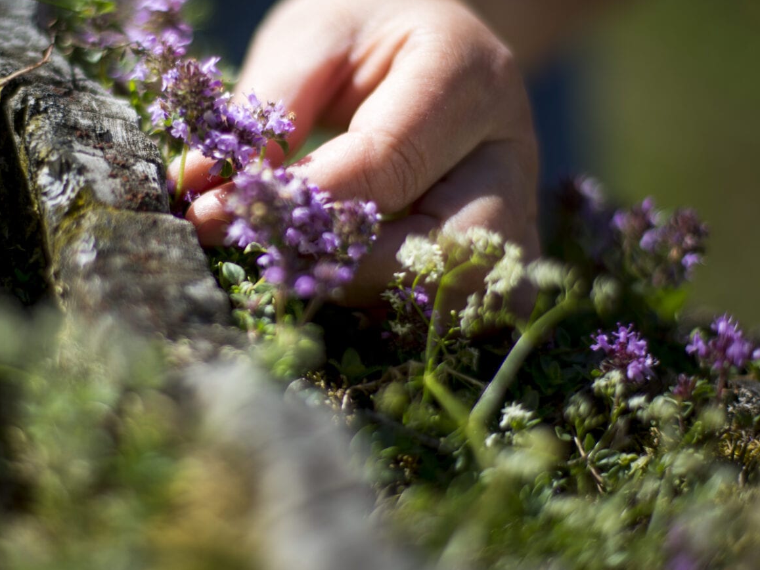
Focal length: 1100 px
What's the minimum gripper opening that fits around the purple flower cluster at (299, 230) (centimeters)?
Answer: 3.8 cm.
